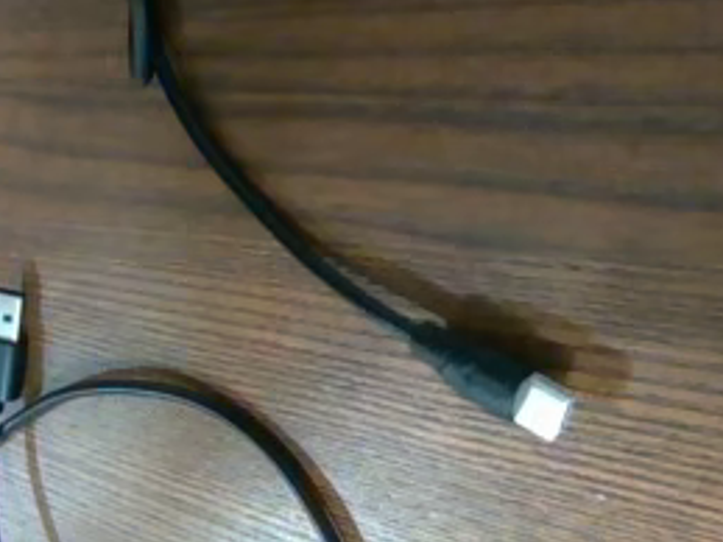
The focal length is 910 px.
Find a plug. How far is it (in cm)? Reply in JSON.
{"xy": [481, 370], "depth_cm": 14.3}
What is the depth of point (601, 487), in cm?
14.1
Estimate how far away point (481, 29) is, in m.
0.139
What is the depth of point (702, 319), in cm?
12.7
